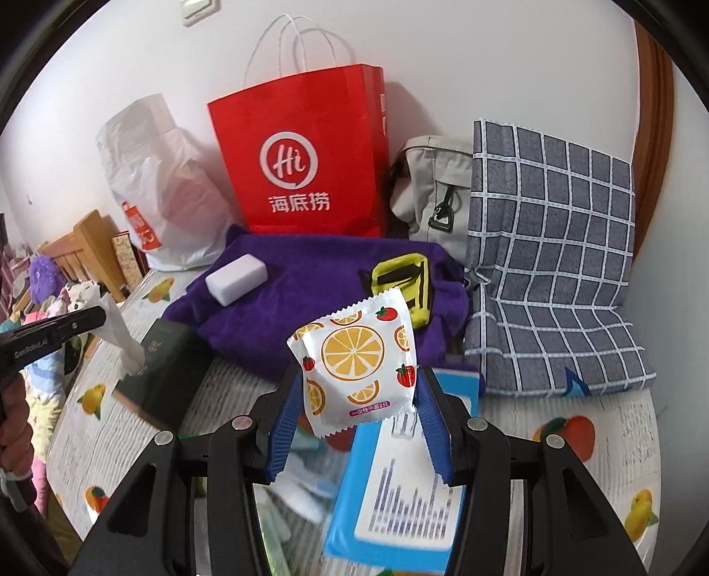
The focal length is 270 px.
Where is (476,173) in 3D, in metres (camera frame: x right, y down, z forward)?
(0.122, -0.135, 0.247)

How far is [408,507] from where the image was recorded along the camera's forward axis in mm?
137

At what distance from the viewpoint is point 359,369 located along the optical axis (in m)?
0.12

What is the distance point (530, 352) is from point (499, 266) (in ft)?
0.34

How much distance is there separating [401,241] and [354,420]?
29.3cm

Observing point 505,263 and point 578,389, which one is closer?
point 578,389

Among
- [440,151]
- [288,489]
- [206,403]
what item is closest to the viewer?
[288,489]

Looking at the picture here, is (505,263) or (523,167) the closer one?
(523,167)

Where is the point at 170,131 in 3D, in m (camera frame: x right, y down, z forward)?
(-0.286, -0.257, 0.277)

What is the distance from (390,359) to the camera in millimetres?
120

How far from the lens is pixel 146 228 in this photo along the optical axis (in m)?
0.34

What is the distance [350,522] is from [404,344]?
4.94 inches

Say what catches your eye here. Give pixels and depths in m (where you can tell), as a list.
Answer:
- blue tissue pack [399,487]: 0.147 m
- dark green box [164,367]: 0.224 m
- crumpled strip [117,336]
- white sachet [356,367]: 0.119 m

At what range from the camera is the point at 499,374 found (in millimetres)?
225

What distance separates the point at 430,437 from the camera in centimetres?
8.4

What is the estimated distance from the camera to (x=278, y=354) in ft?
0.84

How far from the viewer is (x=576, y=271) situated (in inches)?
10.57

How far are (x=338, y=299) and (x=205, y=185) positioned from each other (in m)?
0.31
